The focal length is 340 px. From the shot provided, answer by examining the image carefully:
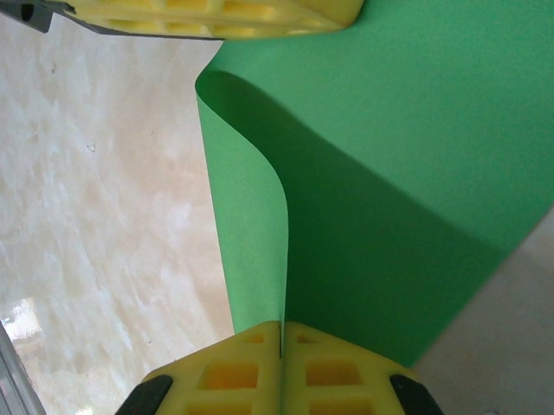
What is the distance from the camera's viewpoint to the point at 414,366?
8.1cm

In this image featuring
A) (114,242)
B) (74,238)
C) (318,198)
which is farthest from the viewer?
(74,238)

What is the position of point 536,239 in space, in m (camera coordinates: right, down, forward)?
(0.051, 0.006, 0.066)

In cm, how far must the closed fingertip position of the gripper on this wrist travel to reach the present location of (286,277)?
1.7

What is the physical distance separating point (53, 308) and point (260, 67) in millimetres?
189

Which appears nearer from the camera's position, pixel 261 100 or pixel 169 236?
pixel 261 100

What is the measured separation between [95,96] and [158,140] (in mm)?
53

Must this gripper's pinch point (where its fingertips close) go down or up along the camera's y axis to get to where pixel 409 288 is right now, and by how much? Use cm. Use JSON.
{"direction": "up", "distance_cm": 1.7}

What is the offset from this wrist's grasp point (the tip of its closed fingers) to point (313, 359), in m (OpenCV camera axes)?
(0.007, -0.004, -0.023)

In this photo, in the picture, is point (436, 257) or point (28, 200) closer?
point (436, 257)

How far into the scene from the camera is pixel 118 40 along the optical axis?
0.14 meters

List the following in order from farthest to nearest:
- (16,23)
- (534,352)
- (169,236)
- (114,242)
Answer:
1. (16,23)
2. (114,242)
3. (169,236)
4. (534,352)

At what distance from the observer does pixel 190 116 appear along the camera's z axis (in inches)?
4.74

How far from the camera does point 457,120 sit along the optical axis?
7.2 centimetres

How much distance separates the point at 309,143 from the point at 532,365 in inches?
2.73

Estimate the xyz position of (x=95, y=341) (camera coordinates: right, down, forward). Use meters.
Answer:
(-0.092, 0.066, 0.171)

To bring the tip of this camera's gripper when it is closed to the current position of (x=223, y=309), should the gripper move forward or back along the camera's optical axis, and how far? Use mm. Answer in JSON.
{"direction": "forward", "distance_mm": 24}

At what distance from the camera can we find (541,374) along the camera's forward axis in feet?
0.22

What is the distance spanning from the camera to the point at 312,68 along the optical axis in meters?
0.09

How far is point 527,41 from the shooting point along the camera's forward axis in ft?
0.21

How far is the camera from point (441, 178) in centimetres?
7.5

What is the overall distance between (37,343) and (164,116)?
7.29 inches

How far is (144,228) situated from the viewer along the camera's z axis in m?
0.14

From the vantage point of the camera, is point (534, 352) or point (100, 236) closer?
point (534, 352)

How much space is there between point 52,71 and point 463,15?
0.647 feet

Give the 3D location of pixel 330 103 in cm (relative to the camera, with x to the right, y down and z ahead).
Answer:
(1.4, -2.8, 8.7)

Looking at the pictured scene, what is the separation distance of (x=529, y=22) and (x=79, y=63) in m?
0.18
